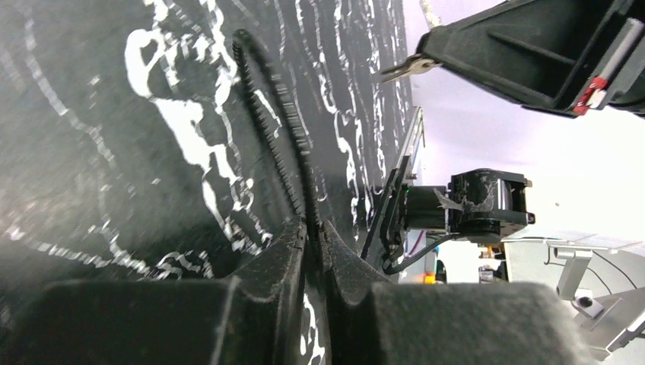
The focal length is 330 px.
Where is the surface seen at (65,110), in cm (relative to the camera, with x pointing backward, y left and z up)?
(-8.3, 6.4, 1.9)

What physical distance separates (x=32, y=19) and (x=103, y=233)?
0.055 m

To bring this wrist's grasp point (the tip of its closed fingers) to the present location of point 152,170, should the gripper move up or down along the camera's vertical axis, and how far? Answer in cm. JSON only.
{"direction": "up", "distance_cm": 2.3}

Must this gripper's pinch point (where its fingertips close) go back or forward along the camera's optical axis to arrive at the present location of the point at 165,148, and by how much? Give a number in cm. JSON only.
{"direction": "back", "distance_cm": 3.9}

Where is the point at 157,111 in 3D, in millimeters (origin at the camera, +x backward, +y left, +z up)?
(-107, 52, 24)

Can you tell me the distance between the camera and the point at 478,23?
182 mm

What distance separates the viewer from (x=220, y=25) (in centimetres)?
13.5

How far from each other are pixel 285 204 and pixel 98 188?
0.339 ft

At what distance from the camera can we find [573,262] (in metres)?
0.737

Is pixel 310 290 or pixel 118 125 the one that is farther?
pixel 310 290

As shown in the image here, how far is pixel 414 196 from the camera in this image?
17.33 inches

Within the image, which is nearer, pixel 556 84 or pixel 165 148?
pixel 165 148

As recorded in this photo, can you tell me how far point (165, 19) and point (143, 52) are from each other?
0.055ft

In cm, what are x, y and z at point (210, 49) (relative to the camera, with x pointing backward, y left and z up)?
(-13.0, 4.2, 5.4)

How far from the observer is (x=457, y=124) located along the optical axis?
0.660 metres

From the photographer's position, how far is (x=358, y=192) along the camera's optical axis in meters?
0.306

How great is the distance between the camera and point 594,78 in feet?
0.554

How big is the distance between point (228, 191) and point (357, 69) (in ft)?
0.701

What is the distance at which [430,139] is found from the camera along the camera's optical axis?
0.705m

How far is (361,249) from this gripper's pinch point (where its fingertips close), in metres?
0.174

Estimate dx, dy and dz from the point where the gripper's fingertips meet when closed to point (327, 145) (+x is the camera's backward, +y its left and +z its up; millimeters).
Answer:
(-90, -10, 47)

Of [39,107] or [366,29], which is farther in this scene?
[366,29]

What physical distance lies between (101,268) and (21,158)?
34 mm

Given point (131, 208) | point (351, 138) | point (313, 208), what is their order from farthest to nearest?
point (351, 138) > point (313, 208) > point (131, 208)

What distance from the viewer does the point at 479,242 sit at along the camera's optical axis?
0.414 metres

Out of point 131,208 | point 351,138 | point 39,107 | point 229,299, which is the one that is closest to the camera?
point 229,299
